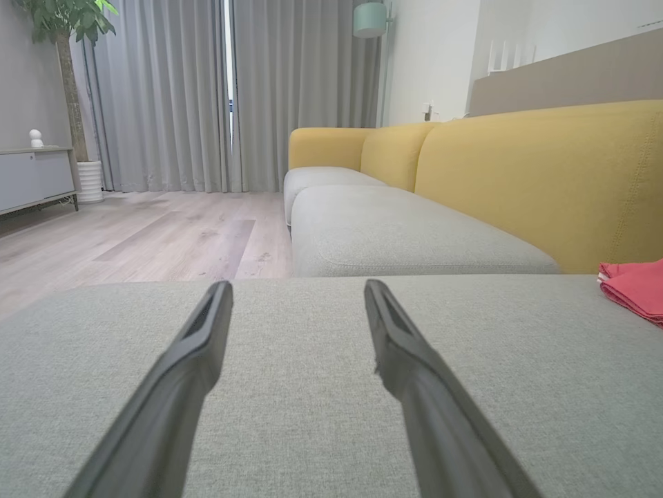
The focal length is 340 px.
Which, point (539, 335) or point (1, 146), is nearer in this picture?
point (539, 335)

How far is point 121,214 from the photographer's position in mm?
2457

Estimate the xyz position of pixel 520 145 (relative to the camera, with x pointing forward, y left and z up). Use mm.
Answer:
(985, -518, 285)

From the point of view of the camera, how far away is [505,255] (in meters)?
0.748

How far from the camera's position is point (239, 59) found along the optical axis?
3298 millimetres

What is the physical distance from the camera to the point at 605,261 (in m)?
0.732

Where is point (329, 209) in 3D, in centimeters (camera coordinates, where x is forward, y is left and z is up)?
(107.2, 0.9, 12.5)

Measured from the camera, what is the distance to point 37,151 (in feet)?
6.705

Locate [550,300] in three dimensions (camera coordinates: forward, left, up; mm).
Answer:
(444, -274, -65)

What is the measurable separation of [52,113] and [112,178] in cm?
92.0

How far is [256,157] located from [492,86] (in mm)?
2501

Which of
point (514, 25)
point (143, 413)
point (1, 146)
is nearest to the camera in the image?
point (143, 413)

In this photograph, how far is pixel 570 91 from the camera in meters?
1.196

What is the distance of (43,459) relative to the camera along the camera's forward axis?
18.6 centimetres

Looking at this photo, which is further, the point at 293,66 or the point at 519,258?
the point at 293,66

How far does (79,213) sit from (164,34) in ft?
6.443

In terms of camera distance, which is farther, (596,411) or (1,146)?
(1,146)

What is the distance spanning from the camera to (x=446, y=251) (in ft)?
2.426

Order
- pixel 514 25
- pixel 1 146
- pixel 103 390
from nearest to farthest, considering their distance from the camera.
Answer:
pixel 103 390, pixel 514 25, pixel 1 146

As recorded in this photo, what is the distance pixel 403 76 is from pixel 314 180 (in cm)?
152.4

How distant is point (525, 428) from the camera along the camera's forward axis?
0.242 meters

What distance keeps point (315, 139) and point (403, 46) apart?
101.9 centimetres

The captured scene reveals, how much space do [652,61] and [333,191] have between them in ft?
3.204
